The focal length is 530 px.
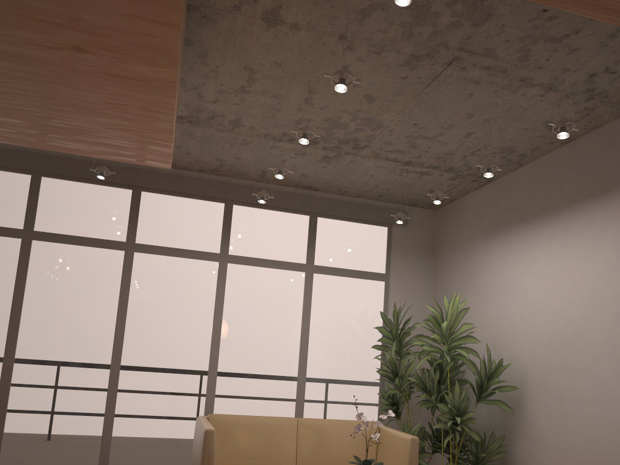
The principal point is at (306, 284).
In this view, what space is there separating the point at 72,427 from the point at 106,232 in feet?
6.78

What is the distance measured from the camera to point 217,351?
5932 mm

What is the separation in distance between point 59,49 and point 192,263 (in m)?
3.73

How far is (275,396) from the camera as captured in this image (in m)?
6.05

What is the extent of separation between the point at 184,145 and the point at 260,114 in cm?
115

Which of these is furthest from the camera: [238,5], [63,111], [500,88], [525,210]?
[525,210]

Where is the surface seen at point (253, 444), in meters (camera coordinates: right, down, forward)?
(-0.46, 1.40, 4.67)

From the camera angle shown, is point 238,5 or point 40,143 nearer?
point 238,5

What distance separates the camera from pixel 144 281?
5.82 metres

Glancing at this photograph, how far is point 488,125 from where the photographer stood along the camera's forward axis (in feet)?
14.5

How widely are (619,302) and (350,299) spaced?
3041mm

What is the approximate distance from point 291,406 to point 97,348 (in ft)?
7.21

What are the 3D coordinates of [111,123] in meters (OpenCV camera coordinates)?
(-1.12, -0.93, 3.07)

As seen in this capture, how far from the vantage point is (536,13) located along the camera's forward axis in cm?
304

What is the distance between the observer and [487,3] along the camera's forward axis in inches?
118

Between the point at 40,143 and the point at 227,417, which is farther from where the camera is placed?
the point at 227,417

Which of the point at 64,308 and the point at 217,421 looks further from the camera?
the point at 64,308

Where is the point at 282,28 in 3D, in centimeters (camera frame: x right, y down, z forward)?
(-15, -160, 334)

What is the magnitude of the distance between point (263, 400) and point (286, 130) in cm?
297

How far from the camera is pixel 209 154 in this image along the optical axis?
5.55m

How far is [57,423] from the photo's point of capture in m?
5.43

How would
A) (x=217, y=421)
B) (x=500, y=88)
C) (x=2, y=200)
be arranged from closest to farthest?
(x=500, y=88) < (x=217, y=421) < (x=2, y=200)

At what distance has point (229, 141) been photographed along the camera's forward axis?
5.18 m
